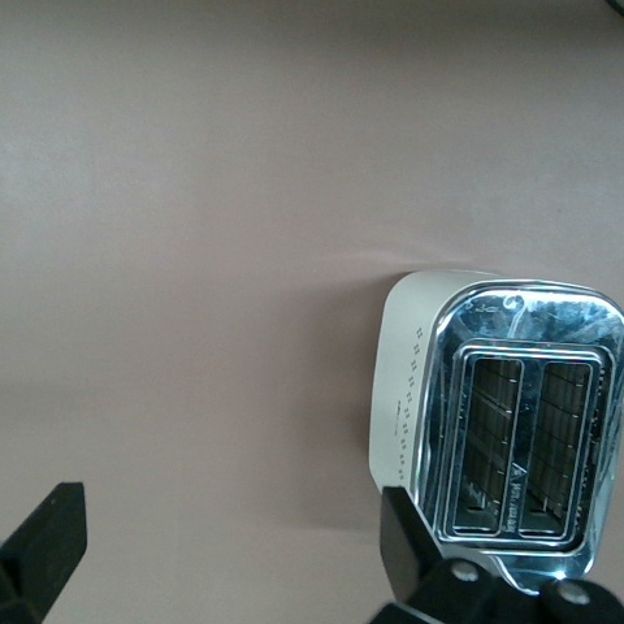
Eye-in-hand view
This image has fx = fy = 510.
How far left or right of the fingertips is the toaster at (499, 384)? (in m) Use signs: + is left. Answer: -0.188
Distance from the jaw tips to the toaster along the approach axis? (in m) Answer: 0.218
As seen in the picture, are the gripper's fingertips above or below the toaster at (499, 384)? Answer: below
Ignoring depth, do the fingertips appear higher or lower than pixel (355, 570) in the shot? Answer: higher
